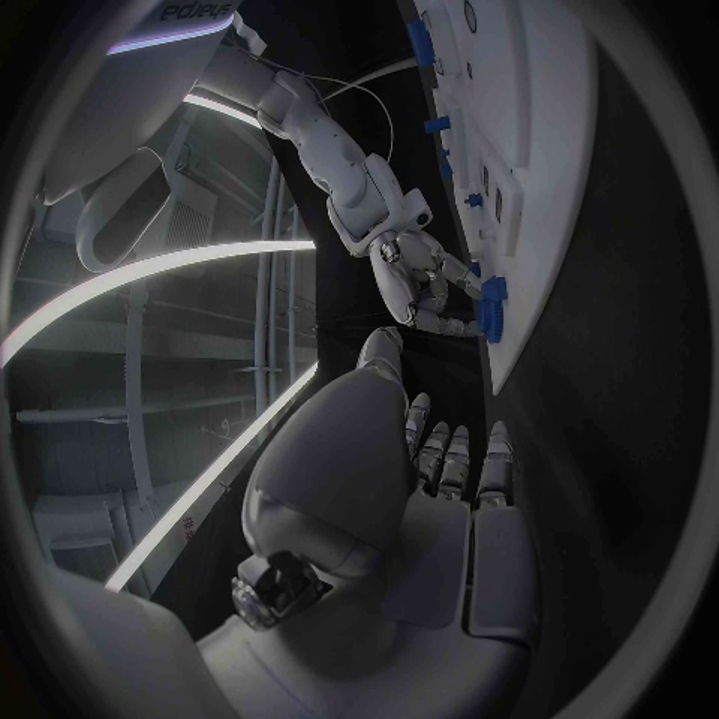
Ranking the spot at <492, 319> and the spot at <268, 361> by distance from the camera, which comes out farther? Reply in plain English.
Ranking the spot at <492, 319> and the spot at <268, 361> by depth, the farther comes out as the spot at <268, 361>.
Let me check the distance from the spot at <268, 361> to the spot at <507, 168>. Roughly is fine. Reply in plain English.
As the crow flies, the spot at <268, 361> to the spot at <507, 168> is 2.5 m.
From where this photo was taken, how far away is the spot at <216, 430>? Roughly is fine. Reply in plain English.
The spot at <216, 430> appears at a camera distance of 1.9 m.
